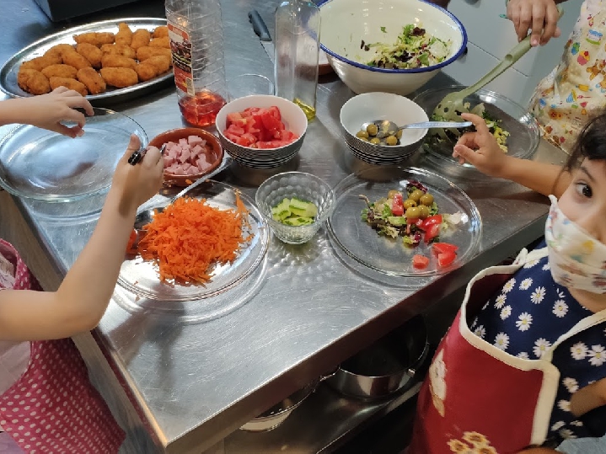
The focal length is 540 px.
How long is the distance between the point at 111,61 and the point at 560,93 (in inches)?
49.7

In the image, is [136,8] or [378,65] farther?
[136,8]

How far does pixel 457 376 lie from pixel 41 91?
121cm

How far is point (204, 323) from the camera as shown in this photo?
0.96 metres

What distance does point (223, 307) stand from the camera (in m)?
0.99

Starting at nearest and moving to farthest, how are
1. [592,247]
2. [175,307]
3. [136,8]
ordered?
[592,247] → [175,307] → [136,8]

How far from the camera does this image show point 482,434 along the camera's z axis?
3.47 feet

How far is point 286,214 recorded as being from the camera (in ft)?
3.71

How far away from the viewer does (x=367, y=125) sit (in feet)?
4.33

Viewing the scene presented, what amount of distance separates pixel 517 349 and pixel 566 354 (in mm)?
101

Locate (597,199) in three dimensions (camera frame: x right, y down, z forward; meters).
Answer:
(0.45, -0.04, 0.82)

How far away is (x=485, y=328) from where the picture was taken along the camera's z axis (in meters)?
1.07

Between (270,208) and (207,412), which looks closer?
(207,412)

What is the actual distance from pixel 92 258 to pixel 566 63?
139cm

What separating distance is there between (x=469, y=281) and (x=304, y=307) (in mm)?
365

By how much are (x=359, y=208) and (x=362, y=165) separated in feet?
0.48

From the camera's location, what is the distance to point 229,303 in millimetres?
992

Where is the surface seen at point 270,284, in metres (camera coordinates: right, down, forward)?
(-0.06, 0.11, 1.03)

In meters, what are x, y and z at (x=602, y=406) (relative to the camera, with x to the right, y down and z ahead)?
(0.51, 0.31, 0.91)

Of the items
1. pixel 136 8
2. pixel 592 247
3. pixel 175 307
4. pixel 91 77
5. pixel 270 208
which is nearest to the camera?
pixel 592 247

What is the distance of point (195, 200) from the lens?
1127mm

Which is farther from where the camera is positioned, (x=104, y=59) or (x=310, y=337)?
(x=104, y=59)

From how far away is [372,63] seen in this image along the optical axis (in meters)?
1.50
